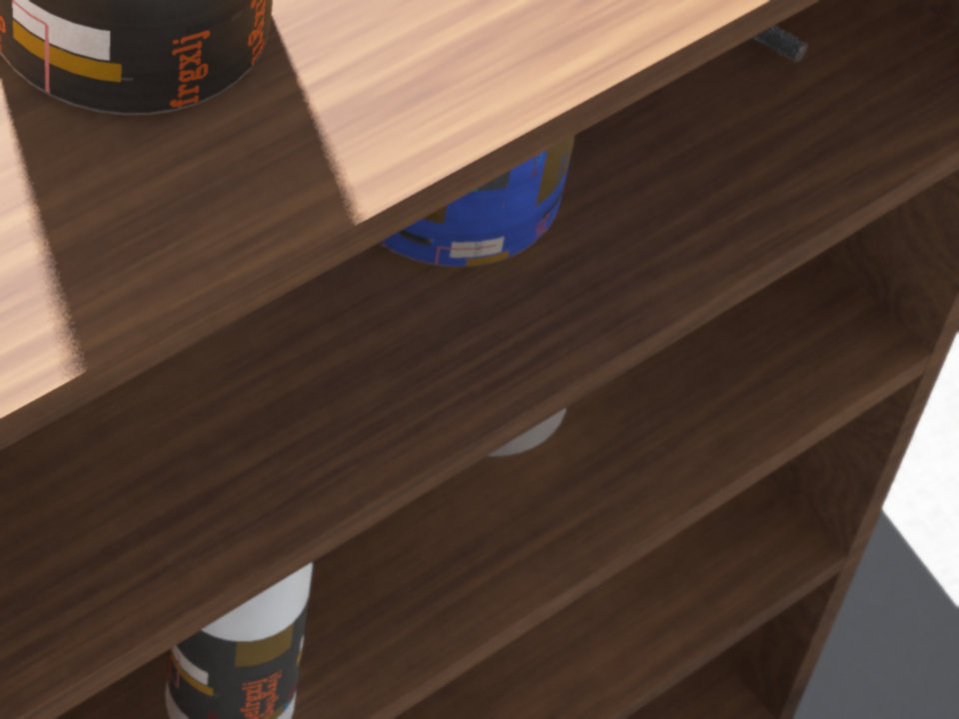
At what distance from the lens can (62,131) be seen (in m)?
0.694

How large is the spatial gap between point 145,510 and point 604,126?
8.56 inches

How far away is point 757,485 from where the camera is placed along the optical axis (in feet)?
3.908

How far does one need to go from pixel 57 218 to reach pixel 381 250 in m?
0.207

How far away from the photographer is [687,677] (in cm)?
129.9

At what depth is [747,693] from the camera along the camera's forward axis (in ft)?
4.256

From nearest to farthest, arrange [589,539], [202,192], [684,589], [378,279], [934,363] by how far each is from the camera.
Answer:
[202,192]
[378,279]
[589,539]
[934,363]
[684,589]

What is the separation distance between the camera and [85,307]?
0.661 meters

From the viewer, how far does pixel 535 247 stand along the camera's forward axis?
0.879m

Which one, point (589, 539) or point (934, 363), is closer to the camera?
point (589, 539)

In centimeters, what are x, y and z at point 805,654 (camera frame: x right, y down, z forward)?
(14.8, 13.4, 124.1)

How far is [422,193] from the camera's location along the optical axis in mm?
698

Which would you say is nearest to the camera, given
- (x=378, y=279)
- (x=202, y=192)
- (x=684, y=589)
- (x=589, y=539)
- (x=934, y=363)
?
(x=202, y=192)

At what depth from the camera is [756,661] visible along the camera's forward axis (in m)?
1.280

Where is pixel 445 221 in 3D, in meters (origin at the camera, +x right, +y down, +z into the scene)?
(-0.011, -0.043, 0.846)

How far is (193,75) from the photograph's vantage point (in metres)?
0.689

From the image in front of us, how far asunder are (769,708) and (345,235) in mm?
658

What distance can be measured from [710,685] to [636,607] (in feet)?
0.543

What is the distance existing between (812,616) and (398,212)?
572 millimetres

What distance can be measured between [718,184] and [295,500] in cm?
19.2

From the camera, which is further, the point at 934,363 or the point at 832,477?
the point at 832,477

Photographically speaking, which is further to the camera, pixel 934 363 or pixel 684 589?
pixel 684 589

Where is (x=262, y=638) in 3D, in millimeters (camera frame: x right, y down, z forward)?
(-69, 88, 861)
